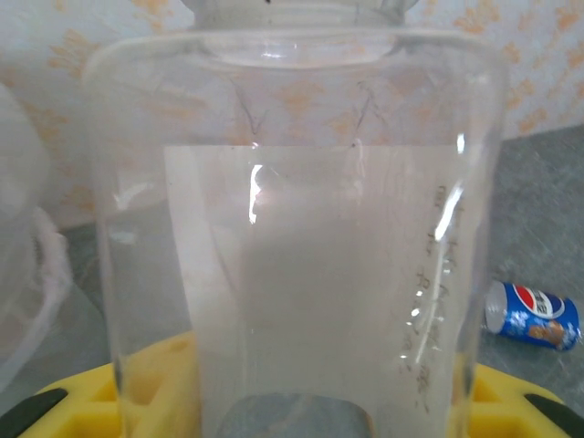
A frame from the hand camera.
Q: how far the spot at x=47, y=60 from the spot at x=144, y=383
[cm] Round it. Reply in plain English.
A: My estimate is 36 centimeters.
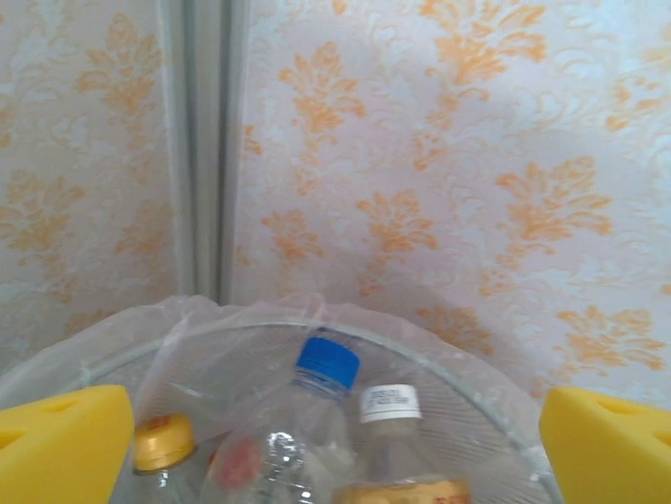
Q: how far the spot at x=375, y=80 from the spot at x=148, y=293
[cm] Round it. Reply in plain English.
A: My estimate is 26 centimeters.
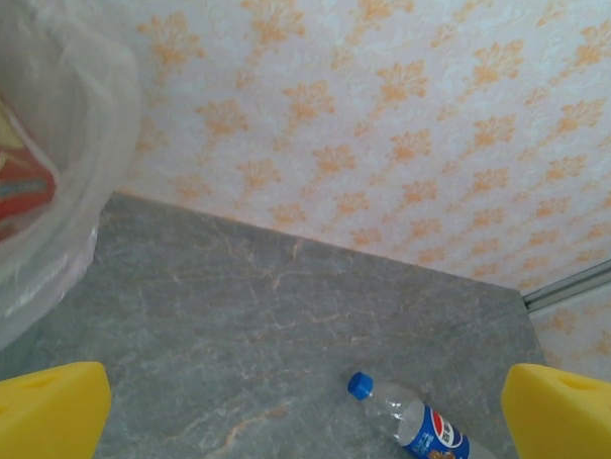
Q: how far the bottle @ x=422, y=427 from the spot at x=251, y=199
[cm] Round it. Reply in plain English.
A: My estimate is 36 centimeters.
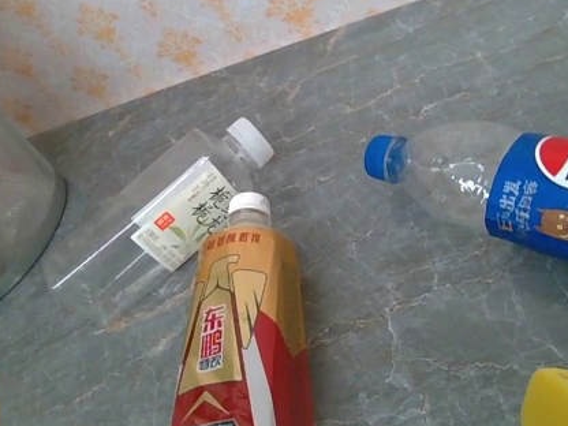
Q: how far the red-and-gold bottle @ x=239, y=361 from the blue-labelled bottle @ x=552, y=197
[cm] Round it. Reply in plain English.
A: My estimate is 17 centimeters.
